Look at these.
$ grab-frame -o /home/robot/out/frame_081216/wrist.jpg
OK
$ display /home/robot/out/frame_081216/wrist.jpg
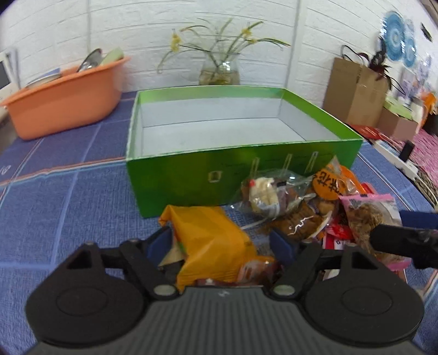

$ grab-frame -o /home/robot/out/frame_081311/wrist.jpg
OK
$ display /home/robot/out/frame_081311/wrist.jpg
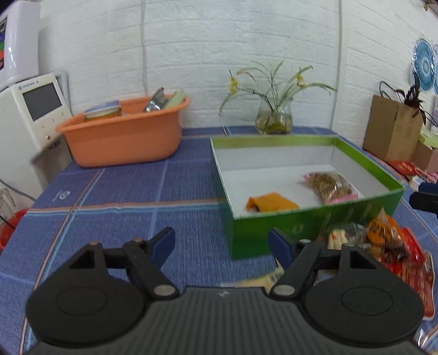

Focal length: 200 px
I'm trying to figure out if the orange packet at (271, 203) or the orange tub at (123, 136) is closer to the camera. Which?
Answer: The orange packet.
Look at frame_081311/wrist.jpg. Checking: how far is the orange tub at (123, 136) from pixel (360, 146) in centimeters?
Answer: They're about 90.6 cm apart.
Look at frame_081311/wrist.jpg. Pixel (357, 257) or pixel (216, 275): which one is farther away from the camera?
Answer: Looks like pixel (216, 275).
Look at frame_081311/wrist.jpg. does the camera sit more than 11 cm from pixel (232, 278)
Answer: Yes
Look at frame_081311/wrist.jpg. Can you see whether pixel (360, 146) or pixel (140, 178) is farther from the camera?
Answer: I think pixel (360, 146).
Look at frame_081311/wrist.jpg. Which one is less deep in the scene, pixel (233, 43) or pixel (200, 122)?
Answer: Pixel (233, 43), I think.
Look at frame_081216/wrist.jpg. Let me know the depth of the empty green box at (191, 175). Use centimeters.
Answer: I'd say 17.3 cm.
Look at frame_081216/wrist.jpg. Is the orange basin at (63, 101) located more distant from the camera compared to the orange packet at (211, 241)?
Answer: Yes
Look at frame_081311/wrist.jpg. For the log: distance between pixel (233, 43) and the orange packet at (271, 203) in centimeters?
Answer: 50.3 cm or so.
